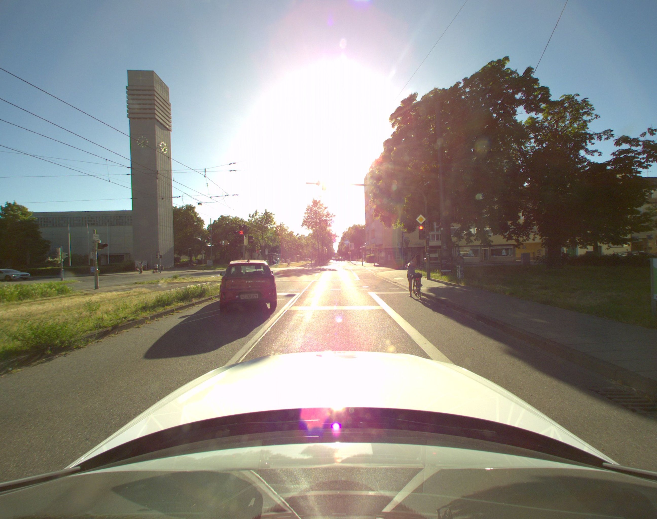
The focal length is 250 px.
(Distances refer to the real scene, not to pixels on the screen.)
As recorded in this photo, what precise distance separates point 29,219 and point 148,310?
78757 mm

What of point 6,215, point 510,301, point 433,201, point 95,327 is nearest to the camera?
point 95,327

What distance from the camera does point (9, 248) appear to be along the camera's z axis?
5124cm

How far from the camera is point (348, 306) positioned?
766cm

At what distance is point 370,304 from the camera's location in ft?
26.0

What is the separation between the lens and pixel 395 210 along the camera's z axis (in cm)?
1801

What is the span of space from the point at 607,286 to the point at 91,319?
52.0 feet

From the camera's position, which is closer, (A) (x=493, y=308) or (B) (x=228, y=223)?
(A) (x=493, y=308)

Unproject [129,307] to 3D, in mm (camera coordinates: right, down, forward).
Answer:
(-6120, 1476, 7388)

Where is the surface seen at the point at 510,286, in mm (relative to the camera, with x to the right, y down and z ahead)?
(6772, 1071, 9375)

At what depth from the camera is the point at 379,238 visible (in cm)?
4566

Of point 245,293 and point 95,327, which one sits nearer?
point 95,327

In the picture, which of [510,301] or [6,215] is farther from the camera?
[6,215]

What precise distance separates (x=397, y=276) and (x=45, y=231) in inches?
3540

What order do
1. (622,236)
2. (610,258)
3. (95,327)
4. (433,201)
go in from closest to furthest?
(95,327), (433,201), (610,258), (622,236)

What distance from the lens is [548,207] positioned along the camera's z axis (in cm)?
1728

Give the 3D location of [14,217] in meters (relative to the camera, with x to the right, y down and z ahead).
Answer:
(-67.99, -8.59, 52.48)

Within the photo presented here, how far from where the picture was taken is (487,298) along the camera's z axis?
7.74m

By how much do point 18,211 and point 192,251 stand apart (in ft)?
115

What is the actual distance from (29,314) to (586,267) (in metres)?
29.3

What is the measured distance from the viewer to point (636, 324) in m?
4.65

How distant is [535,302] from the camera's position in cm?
683

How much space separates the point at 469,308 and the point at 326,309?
392 centimetres
